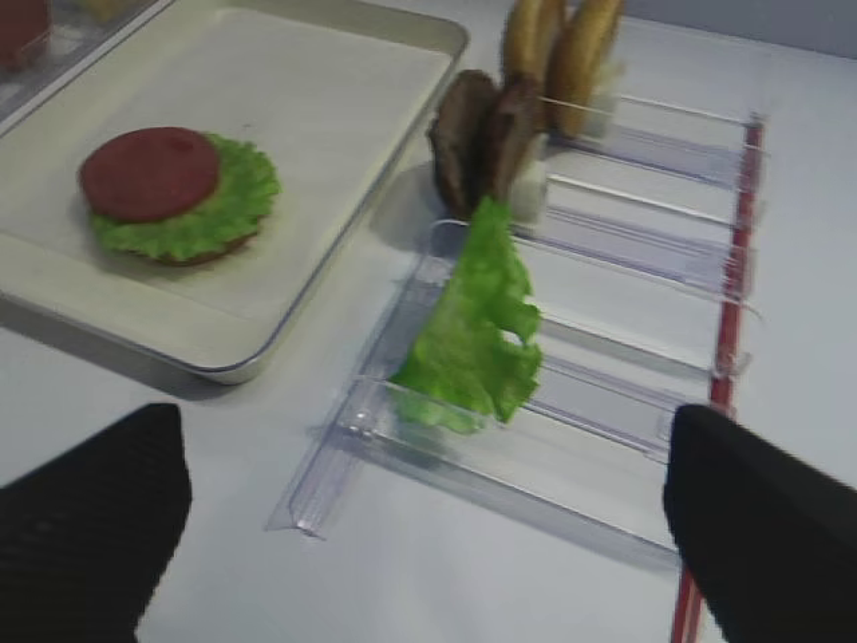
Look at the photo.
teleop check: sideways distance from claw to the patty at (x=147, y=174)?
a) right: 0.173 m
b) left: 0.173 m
b
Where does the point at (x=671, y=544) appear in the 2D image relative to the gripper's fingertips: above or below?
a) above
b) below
b
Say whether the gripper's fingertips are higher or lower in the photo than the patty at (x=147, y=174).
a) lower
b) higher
a
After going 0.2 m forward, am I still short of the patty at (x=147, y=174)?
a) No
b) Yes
b
